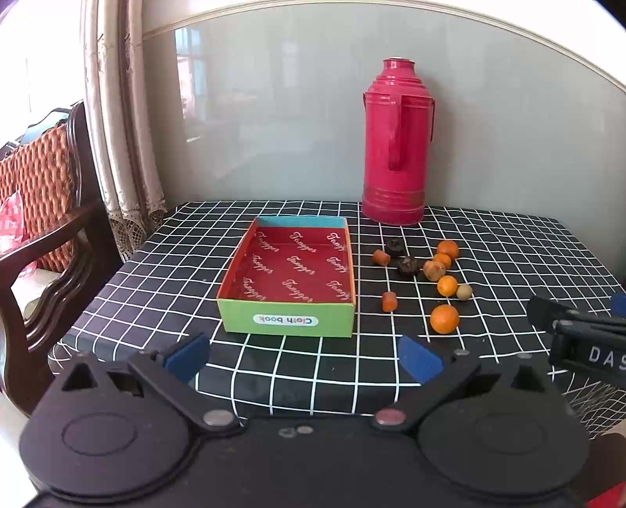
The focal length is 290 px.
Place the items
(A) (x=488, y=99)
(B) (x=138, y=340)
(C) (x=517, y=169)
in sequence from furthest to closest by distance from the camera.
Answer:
(C) (x=517, y=169) > (A) (x=488, y=99) > (B) (x=138, y=340)

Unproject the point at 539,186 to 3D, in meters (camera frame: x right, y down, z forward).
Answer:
(0.670, -0.229, 0.618)

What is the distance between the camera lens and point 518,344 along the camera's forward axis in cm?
30.8

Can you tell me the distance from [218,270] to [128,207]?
40.0 cm

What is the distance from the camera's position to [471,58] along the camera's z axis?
489mm

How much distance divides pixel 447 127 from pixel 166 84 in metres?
0.749

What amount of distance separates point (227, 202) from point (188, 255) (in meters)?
0.262

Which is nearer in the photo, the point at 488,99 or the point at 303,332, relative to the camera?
the point at 303,332

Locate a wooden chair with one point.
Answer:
[47,219]

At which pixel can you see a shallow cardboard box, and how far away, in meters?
[288, 274], 0.466 meters

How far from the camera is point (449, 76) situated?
1.739 feet

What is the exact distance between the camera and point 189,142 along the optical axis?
0.707 m

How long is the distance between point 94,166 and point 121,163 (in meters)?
0.171

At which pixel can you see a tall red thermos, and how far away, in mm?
(395,143), 490 mm

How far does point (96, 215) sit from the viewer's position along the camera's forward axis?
681 millimetres

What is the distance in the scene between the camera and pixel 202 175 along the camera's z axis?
75.4 cm

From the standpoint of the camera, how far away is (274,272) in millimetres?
466

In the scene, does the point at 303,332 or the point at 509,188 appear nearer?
the point at 303,332

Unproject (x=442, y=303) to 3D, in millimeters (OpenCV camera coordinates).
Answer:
(198, 56, 393)

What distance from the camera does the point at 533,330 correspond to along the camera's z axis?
0.327 metres
